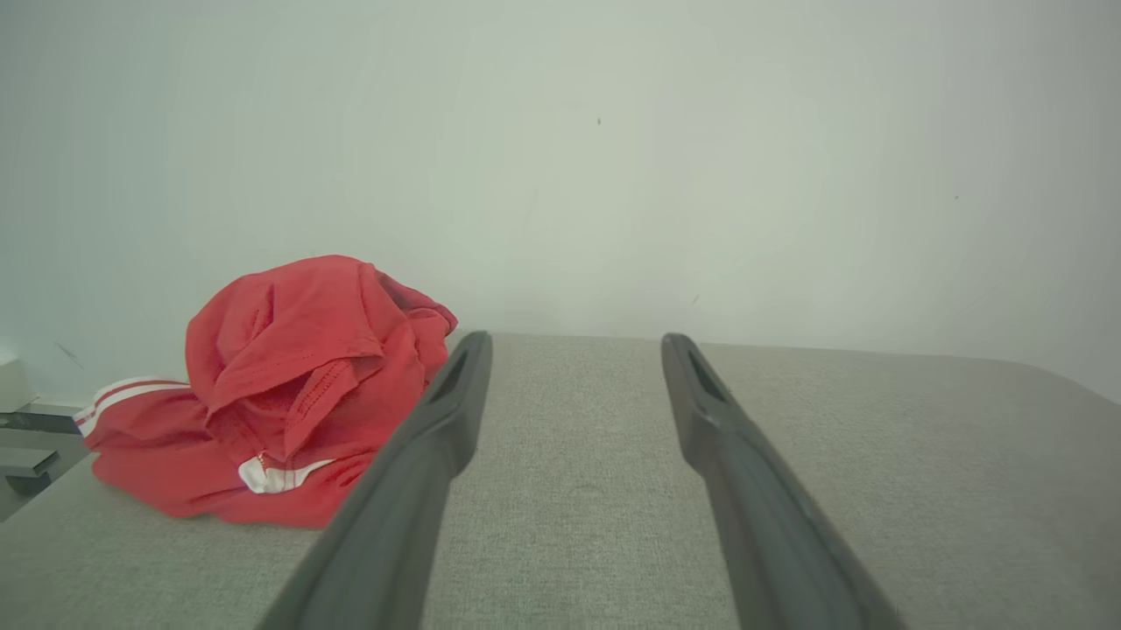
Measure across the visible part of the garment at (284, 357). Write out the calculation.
True span: about 19.0 cm
Edges: (168, 514), (356, 260)
Span in pixels = sqrt((356 - 168)^2 + (514 - 260)^2) = 316 px
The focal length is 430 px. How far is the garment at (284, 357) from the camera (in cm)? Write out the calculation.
Distance = focal length * true span / span in pixels = 430 * 19.0 / 316 = 25.9 cm
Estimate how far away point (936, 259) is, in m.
0.668
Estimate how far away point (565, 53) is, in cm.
54.6
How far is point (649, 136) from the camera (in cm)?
58.7
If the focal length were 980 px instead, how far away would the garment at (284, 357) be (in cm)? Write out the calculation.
Distance = focal length * true span / span in pixels = 980 * 19.0 / 316 = 58.9 cm
